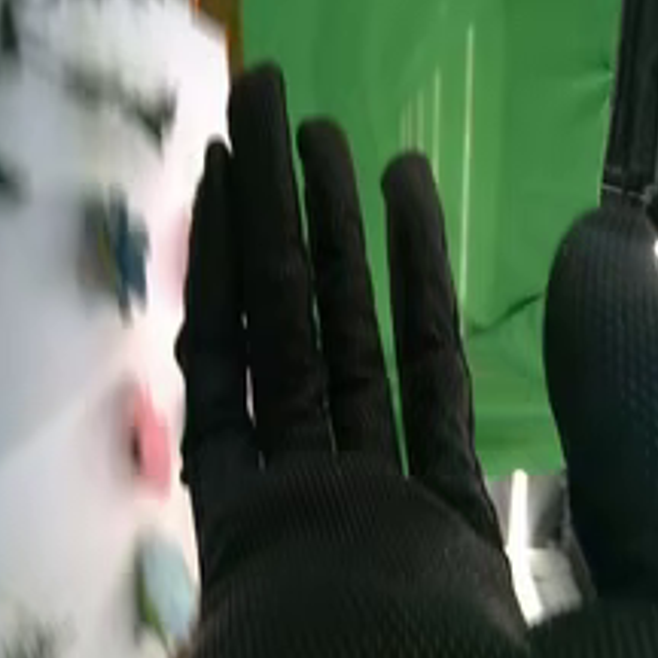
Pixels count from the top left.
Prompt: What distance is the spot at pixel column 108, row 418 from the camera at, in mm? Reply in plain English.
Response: From the lens, the spot at pixel column 108, row 418 is about 235 millimeters away.

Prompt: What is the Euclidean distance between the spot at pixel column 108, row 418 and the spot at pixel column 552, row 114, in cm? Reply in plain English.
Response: The direct distance between the spot at pixel column 108, row 418 and the spot at pixel column 552, row 114 works out to 135.5 centimeters.

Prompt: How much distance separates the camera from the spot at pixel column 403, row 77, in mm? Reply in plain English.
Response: The depth of the spot at pixel column 403, row 77 is 1177 millimeters.

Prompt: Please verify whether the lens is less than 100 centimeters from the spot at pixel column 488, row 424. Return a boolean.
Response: false

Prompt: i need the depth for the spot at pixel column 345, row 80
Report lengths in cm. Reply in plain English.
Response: Seen from the camera, the spot at pixel column 345, row 80 lies at a depth of 119.4 centimeters.

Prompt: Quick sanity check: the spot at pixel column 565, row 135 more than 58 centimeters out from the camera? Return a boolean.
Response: true

